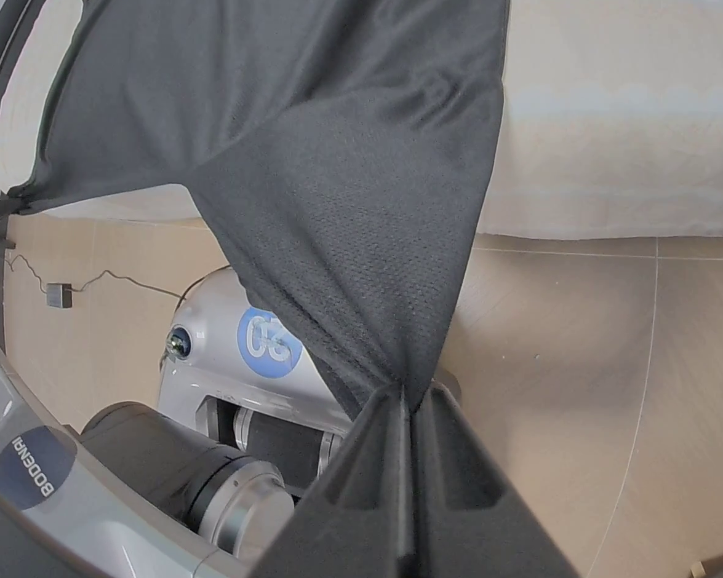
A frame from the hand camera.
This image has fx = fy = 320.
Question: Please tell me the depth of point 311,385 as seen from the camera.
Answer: Looks like 37 cm.

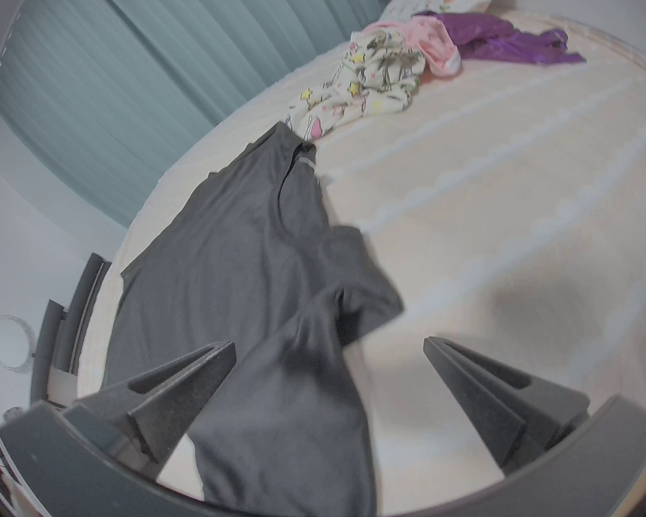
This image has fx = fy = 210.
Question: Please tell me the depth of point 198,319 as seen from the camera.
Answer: Looks like 21 cm.

